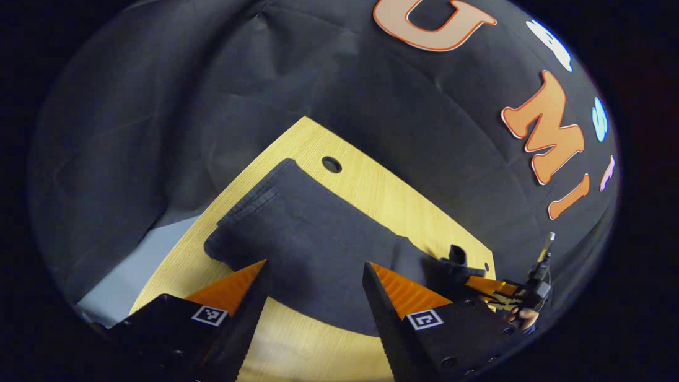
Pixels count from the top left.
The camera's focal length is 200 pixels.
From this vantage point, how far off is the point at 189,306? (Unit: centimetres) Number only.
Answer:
5.9
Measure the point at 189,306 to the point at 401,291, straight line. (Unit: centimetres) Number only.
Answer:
12.3
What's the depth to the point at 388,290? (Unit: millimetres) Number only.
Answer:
111
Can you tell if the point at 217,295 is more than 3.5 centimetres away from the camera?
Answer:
yes
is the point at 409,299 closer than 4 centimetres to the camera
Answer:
no
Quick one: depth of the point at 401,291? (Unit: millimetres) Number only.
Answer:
109
